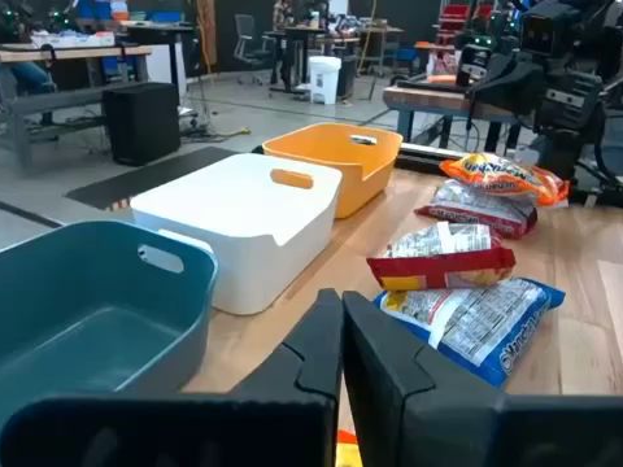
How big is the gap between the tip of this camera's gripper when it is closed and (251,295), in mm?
251

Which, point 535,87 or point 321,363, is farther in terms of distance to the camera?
point 535,87

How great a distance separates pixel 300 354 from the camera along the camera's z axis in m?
0.070

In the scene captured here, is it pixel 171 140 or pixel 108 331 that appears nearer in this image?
pixel 108 331

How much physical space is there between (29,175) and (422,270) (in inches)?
142.58

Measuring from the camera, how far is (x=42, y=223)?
95.28 inches

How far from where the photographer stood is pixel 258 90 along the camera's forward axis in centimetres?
619.5

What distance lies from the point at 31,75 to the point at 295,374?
386.9 cm

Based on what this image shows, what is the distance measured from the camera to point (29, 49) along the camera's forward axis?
112.10 inches

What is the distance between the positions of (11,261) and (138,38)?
4.340 meters

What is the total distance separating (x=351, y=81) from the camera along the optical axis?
18.410 feet

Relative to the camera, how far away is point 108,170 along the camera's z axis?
10.921ft

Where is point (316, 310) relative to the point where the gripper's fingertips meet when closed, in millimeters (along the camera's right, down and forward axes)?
(-8, -3, -19)

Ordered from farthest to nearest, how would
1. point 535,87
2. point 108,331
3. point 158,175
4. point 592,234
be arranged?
point 158,175, point 592,234, point 535,87, point 108,331

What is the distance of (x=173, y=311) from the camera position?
1.085 feet

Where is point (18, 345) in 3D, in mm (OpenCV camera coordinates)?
(-212, 81, 298)

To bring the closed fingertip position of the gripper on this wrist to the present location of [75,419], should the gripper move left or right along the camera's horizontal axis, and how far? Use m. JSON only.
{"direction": "left", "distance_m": 0.028}

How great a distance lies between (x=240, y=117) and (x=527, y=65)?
15.661ft

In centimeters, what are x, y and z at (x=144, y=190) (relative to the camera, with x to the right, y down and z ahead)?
(-119.9, -31.1, 300.2)

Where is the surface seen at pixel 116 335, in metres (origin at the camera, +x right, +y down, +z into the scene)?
(-0.154, 0.080, 0.327)

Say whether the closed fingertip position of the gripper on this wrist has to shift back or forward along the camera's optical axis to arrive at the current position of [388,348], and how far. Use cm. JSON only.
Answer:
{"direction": "back", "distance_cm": 3.7}

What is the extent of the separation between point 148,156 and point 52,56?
96.4cm

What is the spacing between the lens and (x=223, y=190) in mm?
478

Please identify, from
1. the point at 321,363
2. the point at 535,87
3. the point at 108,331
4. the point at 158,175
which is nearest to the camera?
the point at 321,363

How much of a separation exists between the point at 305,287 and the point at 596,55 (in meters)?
0.496

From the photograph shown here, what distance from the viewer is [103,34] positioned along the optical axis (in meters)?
3.546

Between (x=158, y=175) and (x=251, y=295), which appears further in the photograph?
(x=158, y=175)
